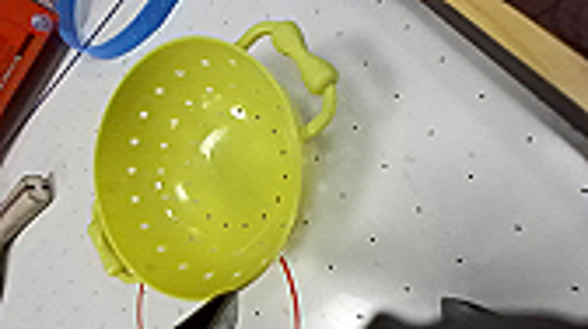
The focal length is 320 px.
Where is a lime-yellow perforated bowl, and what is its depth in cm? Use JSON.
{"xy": [204, 134], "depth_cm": 19.1}
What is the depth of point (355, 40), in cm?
17.2
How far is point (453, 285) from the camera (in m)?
0.13
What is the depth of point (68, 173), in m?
0.29
